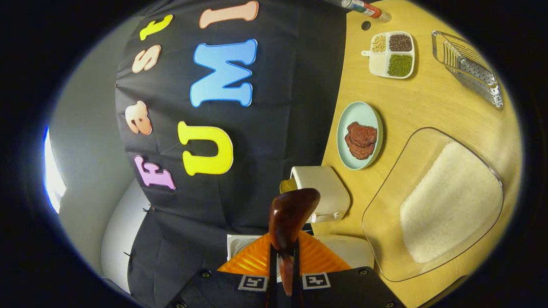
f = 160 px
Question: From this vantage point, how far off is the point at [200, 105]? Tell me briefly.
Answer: 69.1cm or so.

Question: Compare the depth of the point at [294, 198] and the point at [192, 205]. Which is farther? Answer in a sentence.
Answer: I think the point at [192, 205].

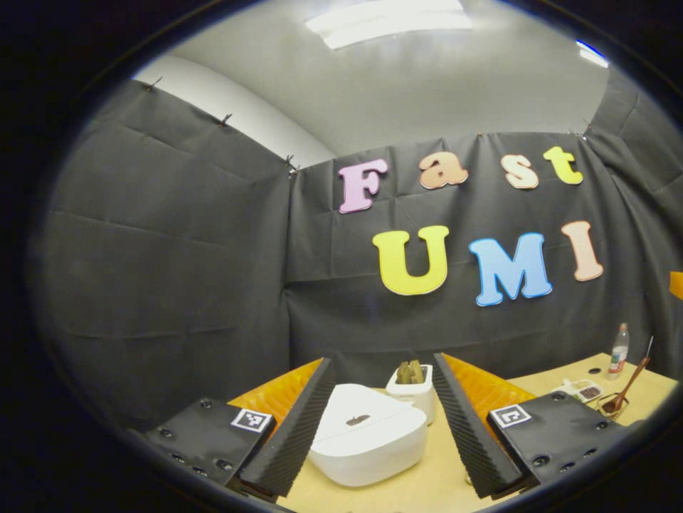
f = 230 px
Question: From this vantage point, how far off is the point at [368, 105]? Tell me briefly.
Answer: 213.8cm or so.

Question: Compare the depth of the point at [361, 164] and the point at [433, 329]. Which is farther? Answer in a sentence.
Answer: I think the point at [361, 164].

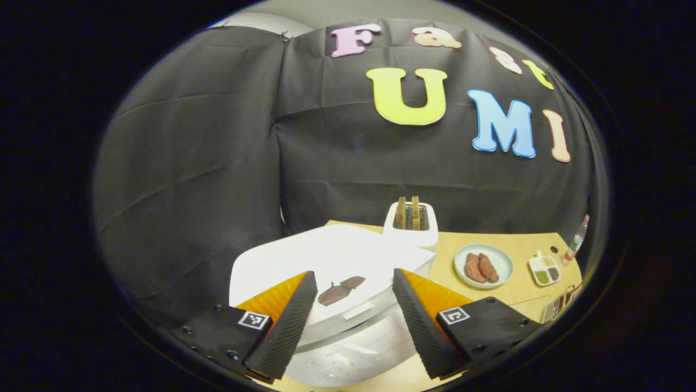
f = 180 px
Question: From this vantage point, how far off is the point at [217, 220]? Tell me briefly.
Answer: 62.3cm or so.

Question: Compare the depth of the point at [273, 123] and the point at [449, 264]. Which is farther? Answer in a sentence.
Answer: I think the point at [273, 123].

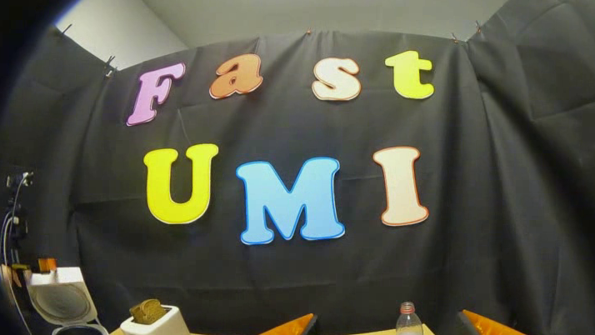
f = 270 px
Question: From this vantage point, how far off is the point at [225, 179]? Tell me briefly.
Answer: 97.9cm or so.

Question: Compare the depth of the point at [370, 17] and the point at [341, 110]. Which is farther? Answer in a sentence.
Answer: I think the point at [370, 17].

